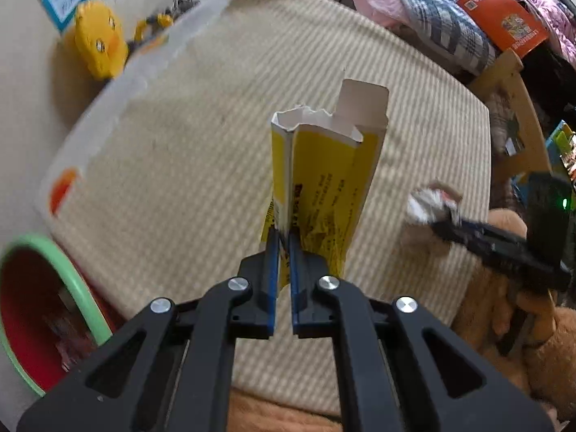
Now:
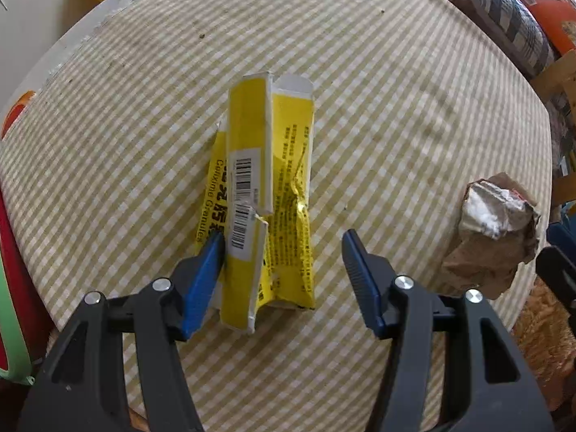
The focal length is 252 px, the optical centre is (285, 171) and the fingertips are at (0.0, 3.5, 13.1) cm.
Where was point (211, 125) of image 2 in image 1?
[251, 186]
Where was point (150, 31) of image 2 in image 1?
[178, 115]
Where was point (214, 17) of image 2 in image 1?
[227, 99]
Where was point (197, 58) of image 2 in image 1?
[225, 137]
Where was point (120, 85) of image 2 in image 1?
[171, 163]
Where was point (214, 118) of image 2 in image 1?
[252, 181]
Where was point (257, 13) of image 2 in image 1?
[257, 91]
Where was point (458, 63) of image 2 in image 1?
[404, 97]
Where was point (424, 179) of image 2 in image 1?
[385, 193]
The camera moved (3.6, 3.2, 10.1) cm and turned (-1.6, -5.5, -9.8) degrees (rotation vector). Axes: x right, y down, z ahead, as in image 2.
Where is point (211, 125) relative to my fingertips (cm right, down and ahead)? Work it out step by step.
In image 1: (251, 186)
Lens distortion: small
Without the rotation = (251, 186) rotated by (1.6, 5.5, 9.8) degrees = (274, 175)
Parallax in x = 274 - 211 = 63 px
Pixels from centre = 274 - 285 = -11 px
Depth = (focal length * move right - pixels from centre * move ahead) / parallax = (252 * 3.6 - (-11) * 10.1) / 63 = (907.2 - (-111.1)) / 63 = 1018.3 / 63 = 16.2 cm
Right of the camera ≈ -5.0 cm
Down from the camera ≈ -3.1 cm
From the fingertips = (right, down, depth) - fingertips = (-5.0, -3.1, 16.2) - (0.0, 3.5, 13.1) = (-5.0, -6.6, 3.1) cm
Between the fingers? no
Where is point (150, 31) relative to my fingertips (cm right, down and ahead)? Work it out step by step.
In image 1: (178, 115)
Lens distortion: too large to triangulate
Depth by eye ≈ 17.2 cm
Right of the camera ≈ -11.8 cm
Down from the camera ≈ -12.3 cm
From the fingertips = (right, down, depth) - fingertips = (-11.8, -12.3, 17.2) - (0.0, 3.5, 13.1) = (-11.8, -15.8, 4.1) cm
Between the fingers? no
